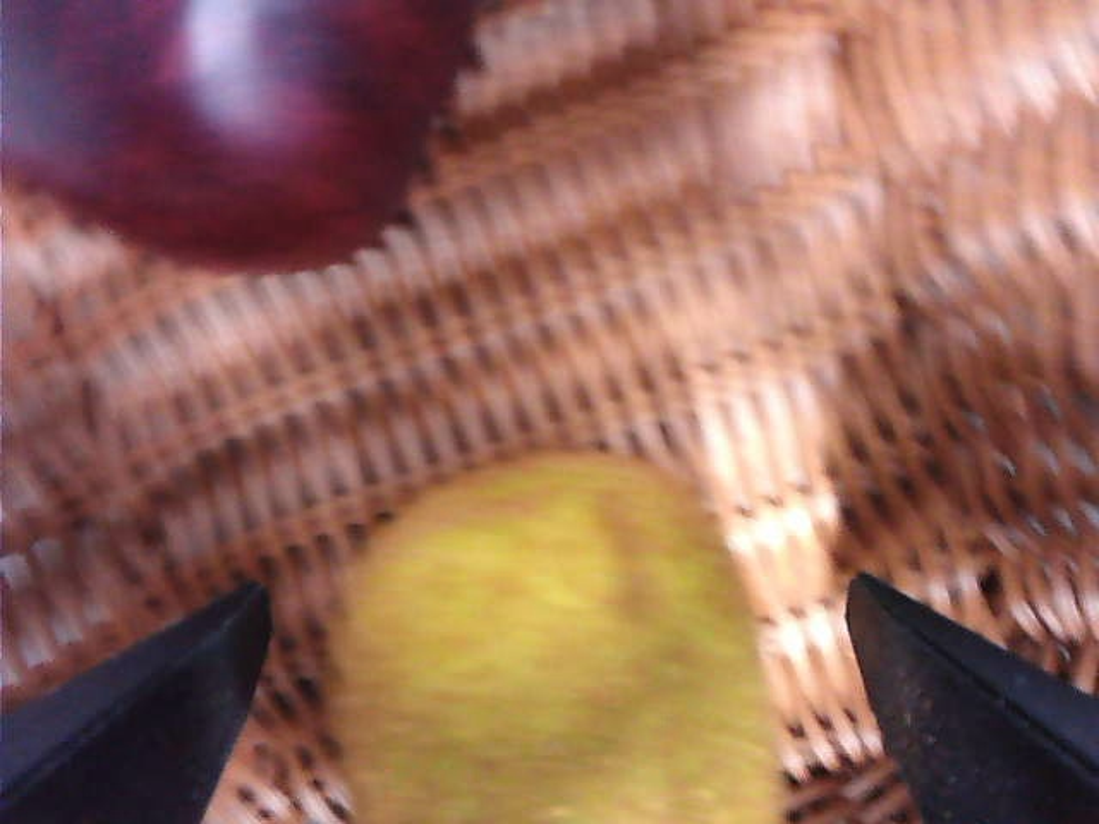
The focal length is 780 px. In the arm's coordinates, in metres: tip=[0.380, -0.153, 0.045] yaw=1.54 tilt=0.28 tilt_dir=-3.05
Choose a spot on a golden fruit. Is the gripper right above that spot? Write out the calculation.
Golden fruit: pixel (558, 644)
Going straight down, the gripper lands at: (568, 599)
Error right in the picture ≈ 0.000 m
Error up in the picture ≈ 0.007 m, ignoring height (the point only appears below the landing spot because of the viewpoint)
Picture right, in the arm's axes = (cos(yaw), sin(yaw)) = (cos(1.54), sin(1.54)) = (0.031, 1.000)
Picture up, in the arm's axes = (-sin(yaw), cos(yaw)) = (-1.000, 0.031)
Move = error right × picture right + error up × picture up = 0.000 × (0.031, 1.000) + 0.007 × (-1.000, 0.031) = (-0.007, 0.000) m
Goal = tip + move = (0.380, -0.153) + (-0.007, 0.000) = (0.373, -0.153) m
Length of the move = √((-0.007)² + 0.000²) = 0.007 m
Lined up (within 0.02 m)? 0.007 < 0.02, so yes
